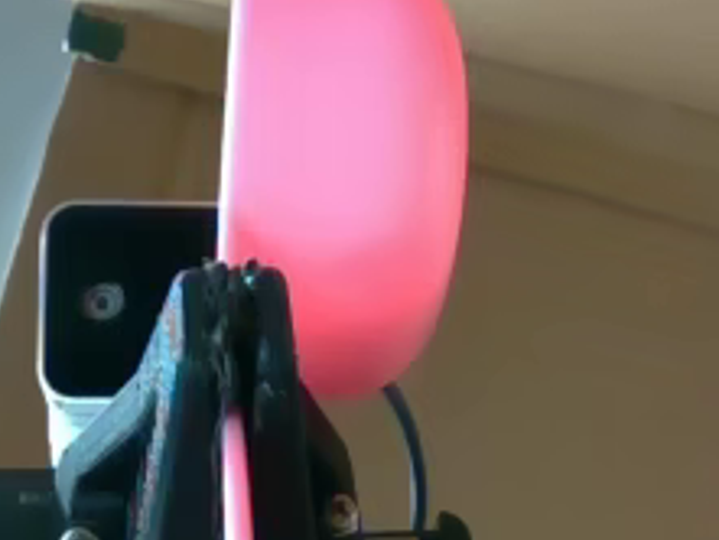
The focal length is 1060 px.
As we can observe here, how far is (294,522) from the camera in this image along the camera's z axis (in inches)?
4.33

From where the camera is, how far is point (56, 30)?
7.897ft

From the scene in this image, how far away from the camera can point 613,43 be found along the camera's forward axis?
3.173 feet

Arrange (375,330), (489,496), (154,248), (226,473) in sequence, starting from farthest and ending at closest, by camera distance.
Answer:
(489,496), (154,248), (375,330), (226,473)

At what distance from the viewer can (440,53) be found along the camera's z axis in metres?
0.149

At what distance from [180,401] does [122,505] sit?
55 millimetres

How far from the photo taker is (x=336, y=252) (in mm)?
135

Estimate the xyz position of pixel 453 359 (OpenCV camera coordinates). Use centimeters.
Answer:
(8.6, 8.5, 99.8)

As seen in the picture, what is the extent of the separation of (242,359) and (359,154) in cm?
3.7

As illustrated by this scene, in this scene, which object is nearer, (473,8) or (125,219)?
(125,219)

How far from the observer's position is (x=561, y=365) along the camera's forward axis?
99.1 cm

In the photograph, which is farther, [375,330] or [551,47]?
[551,47]

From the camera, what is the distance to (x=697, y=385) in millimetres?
982

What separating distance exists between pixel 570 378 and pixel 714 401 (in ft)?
0.419

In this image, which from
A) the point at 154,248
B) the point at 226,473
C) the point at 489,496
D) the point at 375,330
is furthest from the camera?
the point at 489,496

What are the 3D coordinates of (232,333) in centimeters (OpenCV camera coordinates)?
(-1.4, 0.7, 11.1)

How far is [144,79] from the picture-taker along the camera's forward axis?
3.552 feet

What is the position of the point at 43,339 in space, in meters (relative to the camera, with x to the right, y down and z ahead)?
(-0.060, 0.013, 0.195)

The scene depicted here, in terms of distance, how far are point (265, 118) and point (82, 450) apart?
0.061m

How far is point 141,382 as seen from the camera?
0.134 meters

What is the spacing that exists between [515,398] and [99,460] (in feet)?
2.819
